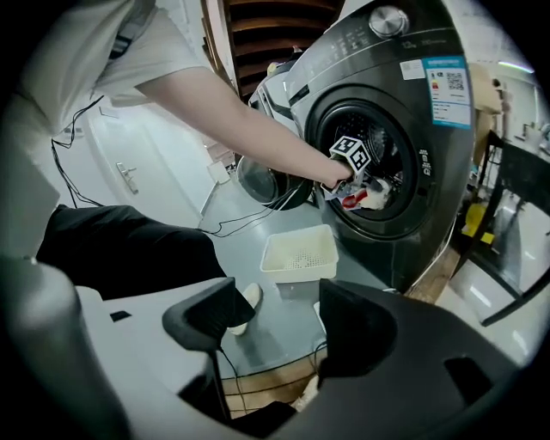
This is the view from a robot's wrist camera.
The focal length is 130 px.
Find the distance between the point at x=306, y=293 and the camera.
Looks like 0.560 m.
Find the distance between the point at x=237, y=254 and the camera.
Looks like 0.955 m.
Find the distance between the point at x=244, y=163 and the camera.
Looks like 0.591 m.
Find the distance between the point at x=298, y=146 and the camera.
Looks like 0.257 m.
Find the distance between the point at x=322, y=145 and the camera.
Looks like 0.423 m.
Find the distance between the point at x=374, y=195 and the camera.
Looks like 0.352 m.
